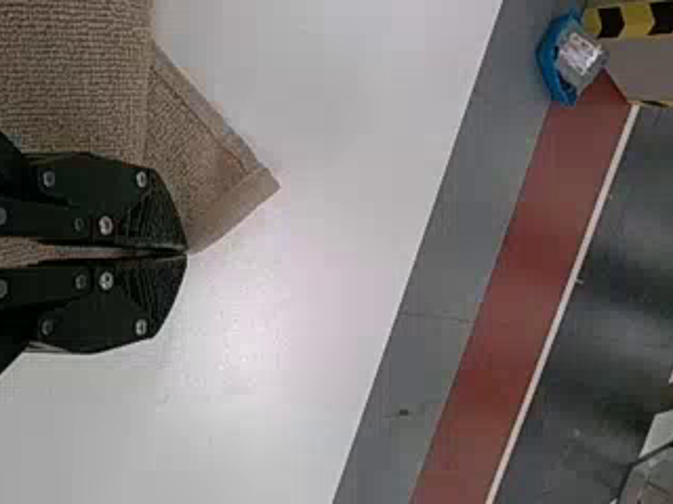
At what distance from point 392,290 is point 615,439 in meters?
5.121

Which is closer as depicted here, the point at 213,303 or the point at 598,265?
the point at 213,303

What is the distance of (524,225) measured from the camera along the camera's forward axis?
205.5cm

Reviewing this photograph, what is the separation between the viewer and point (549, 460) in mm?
3238

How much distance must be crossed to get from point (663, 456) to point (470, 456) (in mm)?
5228

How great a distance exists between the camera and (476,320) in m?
2.008

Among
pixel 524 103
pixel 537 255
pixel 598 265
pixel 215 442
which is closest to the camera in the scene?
pixel 215 442

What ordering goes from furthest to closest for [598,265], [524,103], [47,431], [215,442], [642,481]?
[642,481], [598,265], [524,103], [215,442], [47,431]

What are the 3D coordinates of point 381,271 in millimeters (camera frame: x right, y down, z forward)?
(32, 14, 325)

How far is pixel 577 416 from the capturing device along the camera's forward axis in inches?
132.51

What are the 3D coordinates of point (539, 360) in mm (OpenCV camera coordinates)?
(1159, 620, 2597)

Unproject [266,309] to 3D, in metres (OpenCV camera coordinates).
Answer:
(-0.042, 0.034, 0.270)

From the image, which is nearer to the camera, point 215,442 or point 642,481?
point 215,442

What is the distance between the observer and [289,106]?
0.243 metres

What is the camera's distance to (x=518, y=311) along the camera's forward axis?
88.80 inches

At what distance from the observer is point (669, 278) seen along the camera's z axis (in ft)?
13.171

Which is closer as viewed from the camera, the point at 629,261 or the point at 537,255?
the point at 537,255

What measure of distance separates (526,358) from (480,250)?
3.086ft

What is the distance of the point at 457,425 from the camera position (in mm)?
2174

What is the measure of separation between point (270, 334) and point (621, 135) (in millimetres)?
2822

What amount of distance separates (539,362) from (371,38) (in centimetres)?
271.2

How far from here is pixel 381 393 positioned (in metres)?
1.705

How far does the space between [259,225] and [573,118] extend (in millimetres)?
2223
